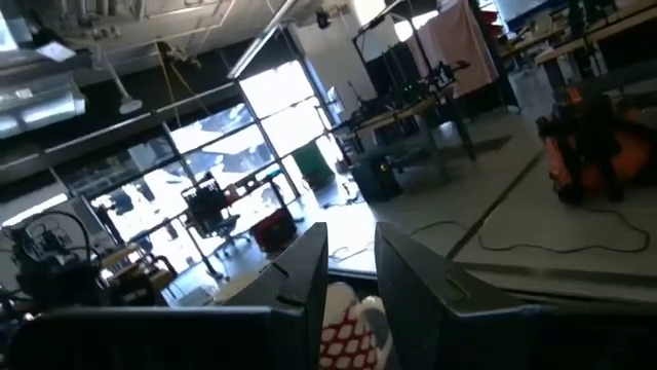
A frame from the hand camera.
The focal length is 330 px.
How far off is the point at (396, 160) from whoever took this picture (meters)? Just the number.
3.47

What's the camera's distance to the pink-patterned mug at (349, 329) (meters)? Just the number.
0.34

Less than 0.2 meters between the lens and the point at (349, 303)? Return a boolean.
false

